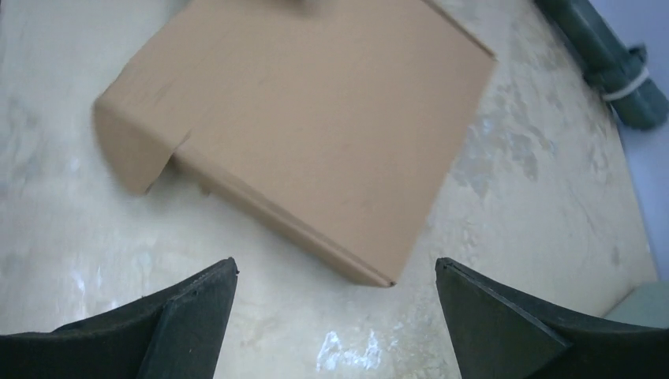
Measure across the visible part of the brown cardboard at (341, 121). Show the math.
Real size ~ 24.8 cm
Opposite edges: (147, 43), (449, 165)
Apparent size = sqrt((449 - 147)**2 + (165 - 43)**2) = 326 px
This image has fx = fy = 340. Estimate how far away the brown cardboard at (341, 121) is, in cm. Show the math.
Depth = focal length * real size / apparent size = 340 * 24.8 / 326 = 25.9 cm
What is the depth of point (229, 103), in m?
0.24
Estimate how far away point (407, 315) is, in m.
0.32
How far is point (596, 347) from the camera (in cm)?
5.6
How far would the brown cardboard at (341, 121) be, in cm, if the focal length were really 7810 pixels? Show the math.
Depth = focal length * real size / apparent size = 7810 * 24.8 / 326 = 594.1 cm
